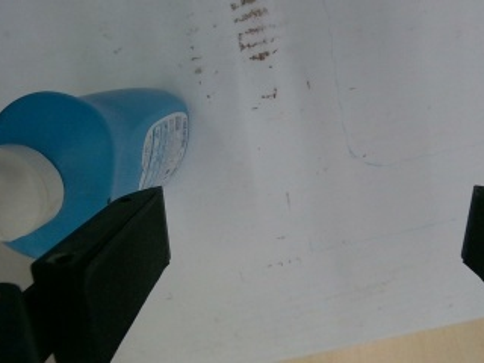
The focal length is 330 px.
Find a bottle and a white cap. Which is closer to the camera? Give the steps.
Bottle: pixel (73, 152), depth ~ 12.9 cm
White cap: pixel (12, 177), depth ~ 10.4 cm
Comparison: 10.4 < 12.9
Closer: white cap
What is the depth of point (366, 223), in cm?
32.6
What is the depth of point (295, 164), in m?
0.308
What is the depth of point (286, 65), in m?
0.286
